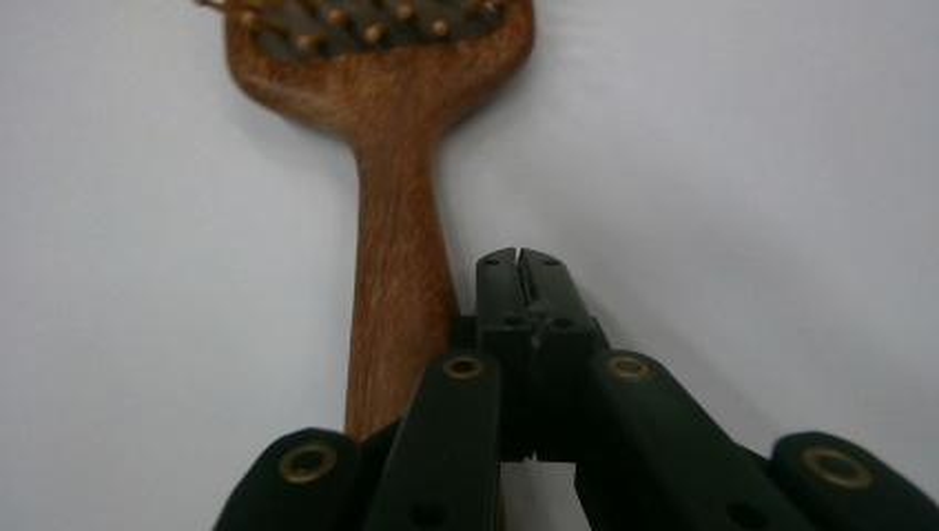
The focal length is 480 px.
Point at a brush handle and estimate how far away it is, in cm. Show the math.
Position in the image: (406, 297)
Opposite edges: (358, 281), (453, 284)
Size in the image = √((453 - 358)² + (284 - 281)²) = 95 px
Physical size ≈ 1.8 cm
Distance from the camera = focal length · physical size / size in the image = 480 · 1.8 / 95 = 9.1 cm
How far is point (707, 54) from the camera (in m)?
0.138
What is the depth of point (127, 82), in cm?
13.7
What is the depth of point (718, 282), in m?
0.117
